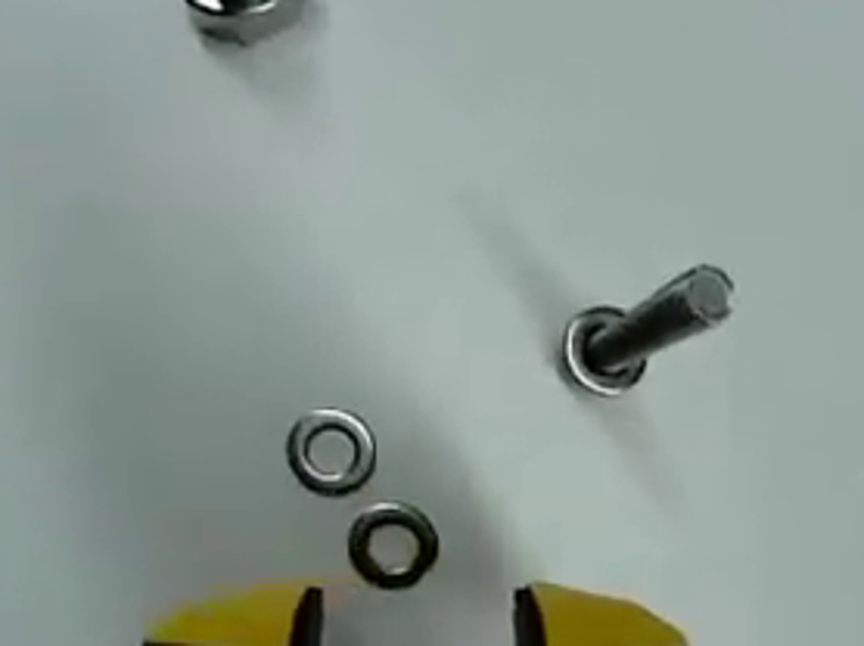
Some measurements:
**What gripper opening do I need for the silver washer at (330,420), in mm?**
Around 19 mm

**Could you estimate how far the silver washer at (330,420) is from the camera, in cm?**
Around 14.5 cm

